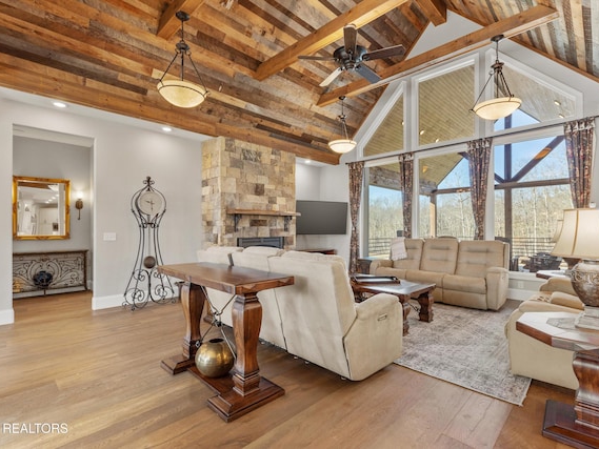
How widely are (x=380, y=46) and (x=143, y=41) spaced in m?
4.45

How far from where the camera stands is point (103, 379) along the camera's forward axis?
104 inches

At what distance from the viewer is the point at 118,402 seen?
7.50 ft

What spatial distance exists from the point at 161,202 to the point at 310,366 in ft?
13.4

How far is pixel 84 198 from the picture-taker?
6.52 meters

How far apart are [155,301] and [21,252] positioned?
266 centimetres

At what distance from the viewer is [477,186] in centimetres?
577

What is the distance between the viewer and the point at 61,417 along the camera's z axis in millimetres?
2111

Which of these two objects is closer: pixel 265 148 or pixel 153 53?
pixel 153 53

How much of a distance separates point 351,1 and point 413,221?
4.35 metres

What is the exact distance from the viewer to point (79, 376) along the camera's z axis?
8.80 feet

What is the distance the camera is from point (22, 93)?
4.03 metres

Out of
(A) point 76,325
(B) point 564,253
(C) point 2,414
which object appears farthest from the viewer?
(A) point 76,325

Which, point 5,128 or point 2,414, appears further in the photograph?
point 5,128

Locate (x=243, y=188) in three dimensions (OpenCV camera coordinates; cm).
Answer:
(-110, -71, 612)

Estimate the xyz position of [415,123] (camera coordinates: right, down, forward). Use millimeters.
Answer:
(2635, -2294, 6851)

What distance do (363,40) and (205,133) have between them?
3.54 m

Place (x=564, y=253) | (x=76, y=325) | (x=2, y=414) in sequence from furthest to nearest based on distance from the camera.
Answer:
1. (x=76, y=325)
2. (x=2, y=414)
3. (x=564, y=253)

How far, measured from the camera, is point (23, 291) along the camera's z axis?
227 inches

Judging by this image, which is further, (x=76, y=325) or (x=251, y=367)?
(x=76, y=325)

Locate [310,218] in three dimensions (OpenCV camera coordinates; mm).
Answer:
(277, -161, 7714)

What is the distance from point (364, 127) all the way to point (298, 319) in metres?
6.42

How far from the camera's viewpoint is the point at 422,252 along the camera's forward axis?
5636 millimetres
